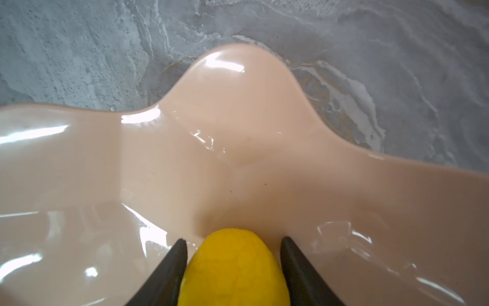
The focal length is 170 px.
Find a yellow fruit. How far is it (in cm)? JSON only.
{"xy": [233, 272], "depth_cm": 7.1}
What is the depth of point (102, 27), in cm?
13.3
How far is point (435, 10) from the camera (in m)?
0.098
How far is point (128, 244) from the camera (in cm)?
10.8
